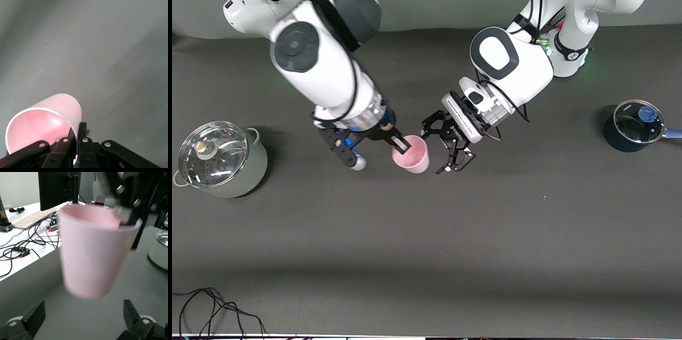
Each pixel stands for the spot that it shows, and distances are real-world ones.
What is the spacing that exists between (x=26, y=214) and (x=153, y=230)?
1074mm

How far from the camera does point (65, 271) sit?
0.229 meters

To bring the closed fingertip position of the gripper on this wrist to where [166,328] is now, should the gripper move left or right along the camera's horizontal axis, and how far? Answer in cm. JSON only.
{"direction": "right", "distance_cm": 6.0}

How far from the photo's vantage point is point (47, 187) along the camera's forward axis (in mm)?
799

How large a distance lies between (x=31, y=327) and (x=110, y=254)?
12.2 centimetres

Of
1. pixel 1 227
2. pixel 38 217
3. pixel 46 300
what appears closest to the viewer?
pixel 46 300

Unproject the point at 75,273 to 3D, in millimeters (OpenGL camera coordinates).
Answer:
(-13, -28, -213)

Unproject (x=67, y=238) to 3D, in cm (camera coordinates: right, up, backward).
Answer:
(-2.2, 2.3, -18.8)

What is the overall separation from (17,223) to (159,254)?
93.7 cm

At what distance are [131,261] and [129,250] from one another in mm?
596

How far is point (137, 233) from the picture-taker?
0.188 m

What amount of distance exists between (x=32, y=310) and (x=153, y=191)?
19.4cm

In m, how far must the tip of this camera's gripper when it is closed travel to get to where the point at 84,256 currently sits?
0.069

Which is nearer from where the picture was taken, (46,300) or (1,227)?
(46,300)

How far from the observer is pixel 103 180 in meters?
0.162

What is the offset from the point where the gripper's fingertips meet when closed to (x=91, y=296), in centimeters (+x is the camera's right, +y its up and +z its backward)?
(1.2, -0.6, -7.0)

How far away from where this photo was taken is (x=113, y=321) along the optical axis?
0.475 meters

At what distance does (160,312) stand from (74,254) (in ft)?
1.653

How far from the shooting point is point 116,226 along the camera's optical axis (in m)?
0.236

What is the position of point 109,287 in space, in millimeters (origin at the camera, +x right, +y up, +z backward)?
(43, -53, -228)

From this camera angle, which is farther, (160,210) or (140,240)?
(140,240)

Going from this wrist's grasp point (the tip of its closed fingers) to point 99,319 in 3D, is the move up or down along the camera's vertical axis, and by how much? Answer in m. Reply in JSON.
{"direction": "down", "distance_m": 0.164}

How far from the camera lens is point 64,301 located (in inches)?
20.79

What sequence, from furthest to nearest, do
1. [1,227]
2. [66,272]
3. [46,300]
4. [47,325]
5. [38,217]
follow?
[38,217]
[1,227]
[46,300]
[47,325]
[66,272]

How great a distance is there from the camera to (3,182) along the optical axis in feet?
6.506

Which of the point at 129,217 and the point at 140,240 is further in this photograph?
the point at 140,240

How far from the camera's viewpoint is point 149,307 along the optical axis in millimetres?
529
